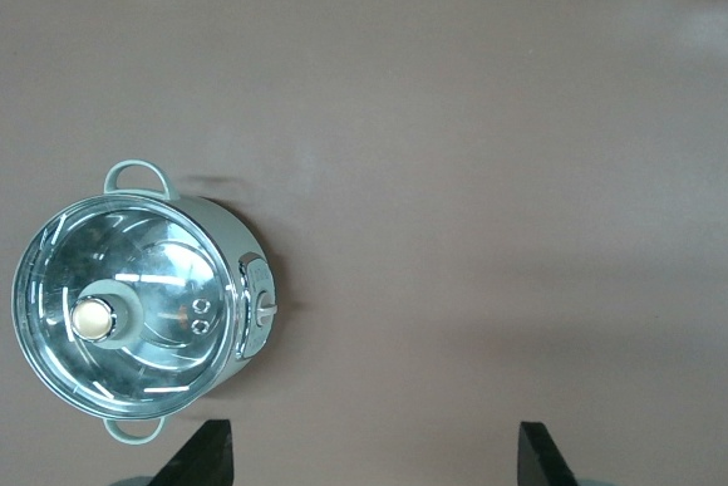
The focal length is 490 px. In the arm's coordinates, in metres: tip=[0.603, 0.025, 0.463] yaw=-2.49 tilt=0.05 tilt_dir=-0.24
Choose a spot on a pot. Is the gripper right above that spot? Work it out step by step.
Pot: at (134, 334)
Going straight down, the gripper lands at: (409, 293)
Error right in the picture: about -0.275 m
Error up in the picture: about -0.019 m
Picture right, in the arm's axes = (cos(yaw), sin(yaw)) = (cos(-2.49), sin(-2.49)) = (-0.795, -0.606)
Picture up, in the arm's axes = (-sin(yaw), cos(yaw)) = (0.606, -0.795)
Move = error right * picture right + error up * picture up = -0.275 * (-0.795, -0.606) + (-0.019) * (0.606, -0.795) = (0.207, 0.182) m
Goal = tip + move = (0.603, 0.025) + (0.207, 0.182) = (0.810, 0.207) m
Length of the move = sqrt(0.207^2 + 0.182^2) = 0.276 m
Lined up (within 0.02 m)? 0.276 >= 0.02, so no
